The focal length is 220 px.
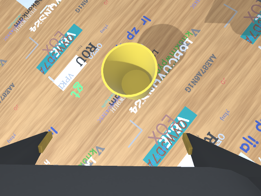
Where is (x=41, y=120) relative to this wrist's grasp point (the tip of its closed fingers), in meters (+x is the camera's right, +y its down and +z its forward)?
(-0.145, 0.017, 0.241)

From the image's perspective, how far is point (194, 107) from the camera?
1.128 ft

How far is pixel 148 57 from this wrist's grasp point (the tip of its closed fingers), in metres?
0.191

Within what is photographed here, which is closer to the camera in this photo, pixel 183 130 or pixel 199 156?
pixel 199 156

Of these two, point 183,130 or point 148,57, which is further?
point 183,130

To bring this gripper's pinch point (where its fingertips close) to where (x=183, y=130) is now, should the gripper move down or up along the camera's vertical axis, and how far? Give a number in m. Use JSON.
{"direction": "down", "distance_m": 0.027}

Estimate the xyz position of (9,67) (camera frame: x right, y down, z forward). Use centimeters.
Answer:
(-22.8, -5.6, 41.0)

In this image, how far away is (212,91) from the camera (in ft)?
1.130

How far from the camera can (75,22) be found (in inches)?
16.08

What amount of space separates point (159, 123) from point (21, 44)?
0.979ft

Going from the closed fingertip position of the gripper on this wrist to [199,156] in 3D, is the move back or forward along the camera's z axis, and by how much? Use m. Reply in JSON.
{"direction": "back", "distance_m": 0.029}

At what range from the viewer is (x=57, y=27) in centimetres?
41.2

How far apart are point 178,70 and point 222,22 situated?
110 mm

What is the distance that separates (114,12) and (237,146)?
30.6cm

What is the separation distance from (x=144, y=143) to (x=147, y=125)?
2.8 centimetres

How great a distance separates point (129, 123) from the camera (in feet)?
1.163

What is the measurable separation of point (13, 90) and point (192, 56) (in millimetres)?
322

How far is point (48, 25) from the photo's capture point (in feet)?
1.364

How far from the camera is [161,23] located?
381 mm

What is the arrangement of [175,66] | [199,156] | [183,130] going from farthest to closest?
1. [175,66]
2. [183,130]
3. [199,156]

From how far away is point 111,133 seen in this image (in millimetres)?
356

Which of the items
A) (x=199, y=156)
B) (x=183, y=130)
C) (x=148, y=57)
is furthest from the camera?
(x=183, y=130)

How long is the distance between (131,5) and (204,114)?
231mm

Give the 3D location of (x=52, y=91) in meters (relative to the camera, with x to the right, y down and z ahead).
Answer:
(-0.137, -0.012, 0.387)

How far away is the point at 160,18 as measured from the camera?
15.11 inches

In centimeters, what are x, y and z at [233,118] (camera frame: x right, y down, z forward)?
(15.7, 3.1, 33.2)
